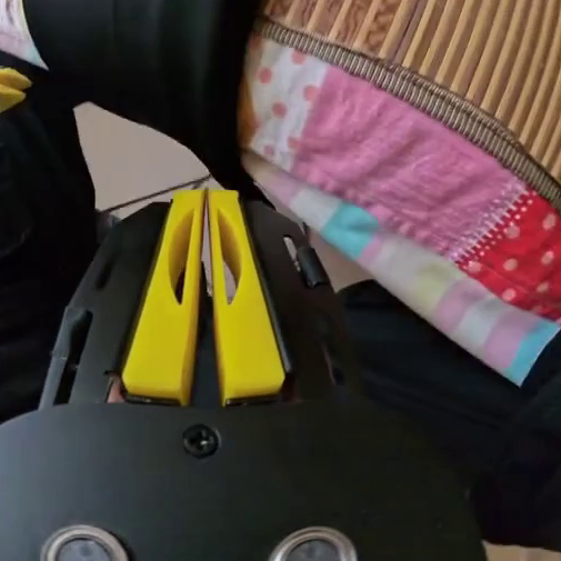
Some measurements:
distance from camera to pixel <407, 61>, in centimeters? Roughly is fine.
Around 13 cm
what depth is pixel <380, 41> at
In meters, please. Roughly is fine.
Around 0.13 m
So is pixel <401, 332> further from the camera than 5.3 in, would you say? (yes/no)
Yes
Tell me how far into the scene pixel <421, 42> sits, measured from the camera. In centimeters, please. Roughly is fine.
Around 13 cm
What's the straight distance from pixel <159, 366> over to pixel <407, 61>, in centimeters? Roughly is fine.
Around 18 cm
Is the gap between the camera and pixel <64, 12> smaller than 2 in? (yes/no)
No
